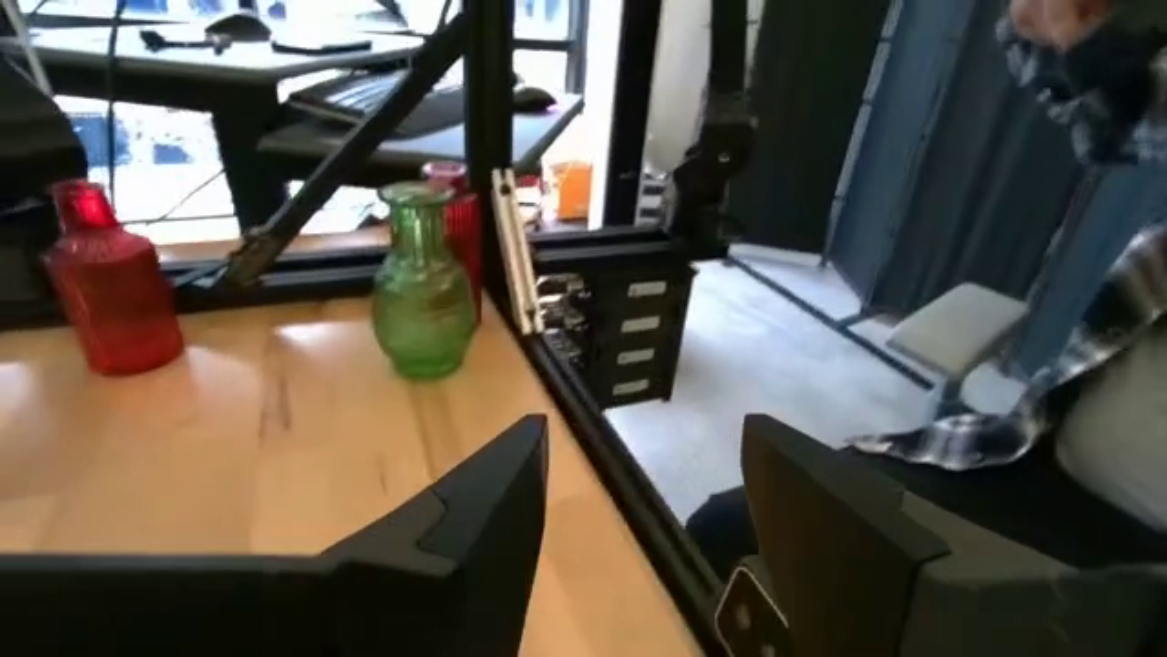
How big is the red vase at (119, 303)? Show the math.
Real size ≈ 12.9 cm
Edge pixels: (68, 183), (147, 369)
Size in the image = √((147 − 68)² + (369 − 183)²) = 202 px
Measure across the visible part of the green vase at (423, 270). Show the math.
Real size ≈ 13.7 cm
Edge pixels: (423, 183), (423, 378)
Size in the image = 378 − 183 = 195 px
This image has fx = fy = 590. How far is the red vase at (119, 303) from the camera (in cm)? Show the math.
Depth = focal length × real size / size in the image = 590 × 12.9 / 202 = 37.7 cm
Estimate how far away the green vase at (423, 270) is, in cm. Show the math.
Depth = focal length × real size / size in the image = 590 × 13.7 / 195 = 41.5 cm
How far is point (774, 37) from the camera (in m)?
2.393
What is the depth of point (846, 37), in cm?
239.9
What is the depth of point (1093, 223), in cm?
174.0
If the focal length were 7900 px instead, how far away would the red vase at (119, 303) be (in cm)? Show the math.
Depth = focal length × real size / size in the image = 7900 × 12.9 / 202 = 504.5 cm
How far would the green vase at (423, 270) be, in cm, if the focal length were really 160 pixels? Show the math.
Depth = focal length × real size / size in the image = 160 × 13.7 / 195 = 11.2 cm
